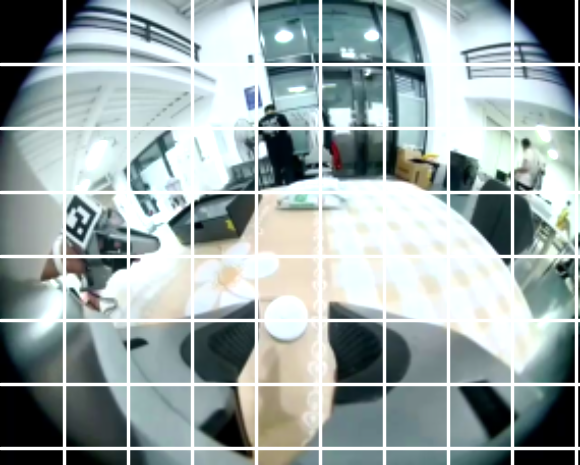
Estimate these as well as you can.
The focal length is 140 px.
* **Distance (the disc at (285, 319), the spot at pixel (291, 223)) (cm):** 21.7
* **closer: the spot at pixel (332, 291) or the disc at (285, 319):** disc at (285, 319)
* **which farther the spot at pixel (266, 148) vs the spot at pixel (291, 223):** spot at pixel (266, 148)
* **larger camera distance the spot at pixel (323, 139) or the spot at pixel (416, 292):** spot at pixel (323, 139)
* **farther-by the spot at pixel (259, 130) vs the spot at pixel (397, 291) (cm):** 167.5
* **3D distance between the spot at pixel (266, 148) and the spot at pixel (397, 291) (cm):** 287.4
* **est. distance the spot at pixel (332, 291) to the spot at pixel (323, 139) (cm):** 263.1
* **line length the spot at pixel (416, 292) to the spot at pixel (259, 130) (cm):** 252.5
